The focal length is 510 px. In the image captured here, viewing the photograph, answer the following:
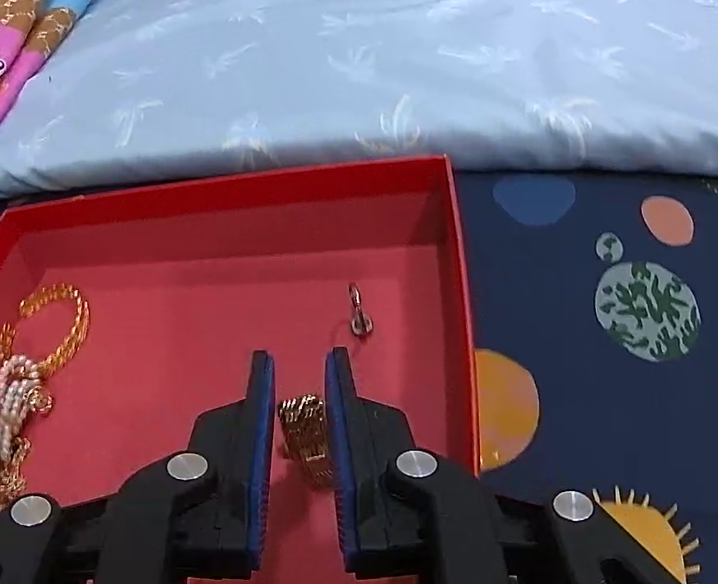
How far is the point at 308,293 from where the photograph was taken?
22.6cm

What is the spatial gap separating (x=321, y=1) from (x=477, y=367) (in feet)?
1.11

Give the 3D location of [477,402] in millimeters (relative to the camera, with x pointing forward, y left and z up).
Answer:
(131, -32, -29)

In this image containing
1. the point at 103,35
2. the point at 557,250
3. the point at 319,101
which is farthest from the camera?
the point at 103,35

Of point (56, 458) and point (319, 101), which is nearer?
point (56, 458)

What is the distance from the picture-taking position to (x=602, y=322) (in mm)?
194

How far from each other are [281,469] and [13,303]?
18.5 cm

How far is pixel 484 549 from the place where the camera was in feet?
0.19

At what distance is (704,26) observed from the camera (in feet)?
0.95

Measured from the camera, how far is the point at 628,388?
0.17 m

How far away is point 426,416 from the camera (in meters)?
0.18

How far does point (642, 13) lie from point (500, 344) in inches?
12.13

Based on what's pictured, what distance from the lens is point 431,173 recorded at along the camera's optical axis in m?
0.20

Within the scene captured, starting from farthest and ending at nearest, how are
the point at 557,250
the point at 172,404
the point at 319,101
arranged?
the point at 319,101 → the point at 557,250 → the point at 172,404

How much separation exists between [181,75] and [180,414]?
25.2 centimetres

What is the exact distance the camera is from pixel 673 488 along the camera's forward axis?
0.477ft

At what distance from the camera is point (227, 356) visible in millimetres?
211

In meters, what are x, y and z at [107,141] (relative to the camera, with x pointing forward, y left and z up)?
(0.287, 0.160, 0.095)

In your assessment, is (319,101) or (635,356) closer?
(635,356)

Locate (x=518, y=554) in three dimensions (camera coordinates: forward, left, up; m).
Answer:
(0.065, -0.024, -0.038)

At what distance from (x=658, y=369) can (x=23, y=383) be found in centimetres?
27.2

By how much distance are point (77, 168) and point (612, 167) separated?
0.32 metres

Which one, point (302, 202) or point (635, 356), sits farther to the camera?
point (302, 202)
